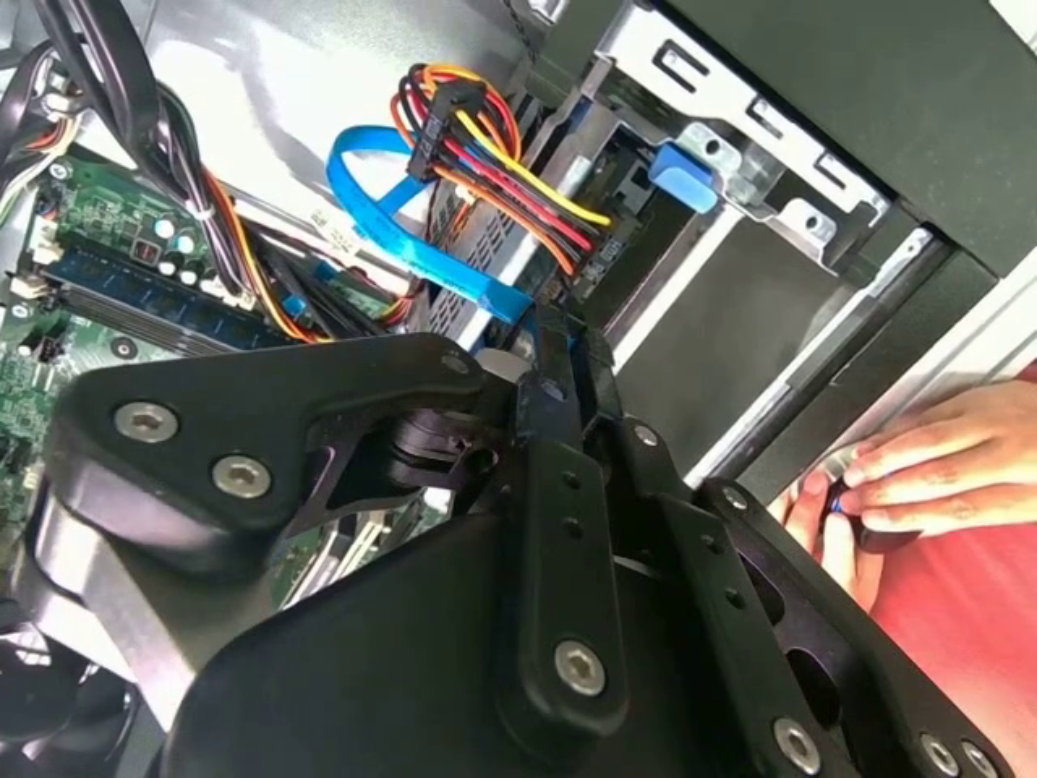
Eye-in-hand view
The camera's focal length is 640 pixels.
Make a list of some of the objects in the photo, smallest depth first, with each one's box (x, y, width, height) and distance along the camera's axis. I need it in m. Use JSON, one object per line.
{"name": "black cable bundle", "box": [34, 0, 347, 342], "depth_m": 0.152}
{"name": "black RAM module", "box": [44, 246, 248, 109], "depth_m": 0.271}
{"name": "green motherboard", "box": [0, 156, 319, 445], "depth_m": 0.275}

